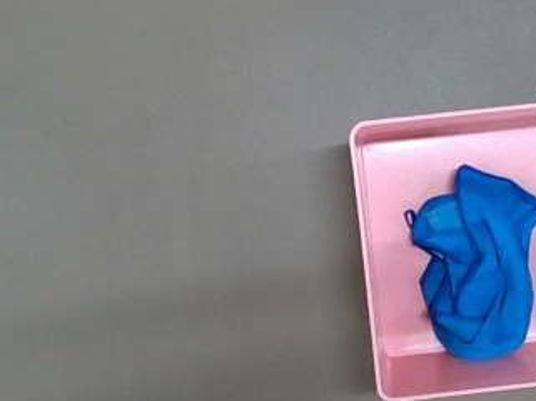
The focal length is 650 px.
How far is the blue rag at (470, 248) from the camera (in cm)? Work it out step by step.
Actual size ≈ 18.0 cm
Edges: (453, 354), (484, 172)
Size in the image = sqrt((484 - 453)^2 + (354 - 172)^2) = 185 px
Depth = focal length * actual size / size in the image = 650 * 18.0 / 185 = 63.2 cm
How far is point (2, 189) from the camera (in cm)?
63.6
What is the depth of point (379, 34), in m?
0.609
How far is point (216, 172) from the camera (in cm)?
63.1
